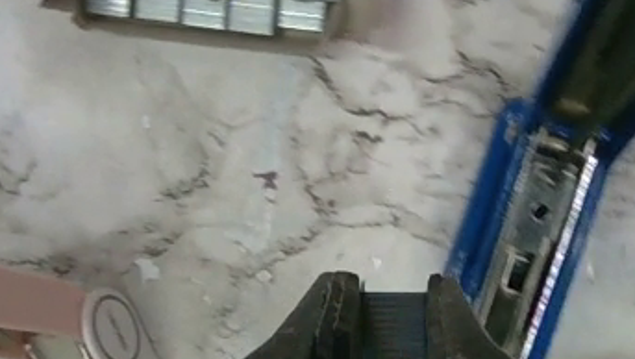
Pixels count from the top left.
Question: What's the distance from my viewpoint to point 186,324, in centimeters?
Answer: 24 cm

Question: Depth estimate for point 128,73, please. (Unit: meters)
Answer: 0.23 m

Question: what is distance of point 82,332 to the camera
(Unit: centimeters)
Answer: 22 cm

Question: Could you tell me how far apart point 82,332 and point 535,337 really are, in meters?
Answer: 0.12 m

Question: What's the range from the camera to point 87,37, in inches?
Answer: 9 in

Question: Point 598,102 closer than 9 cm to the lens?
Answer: nope

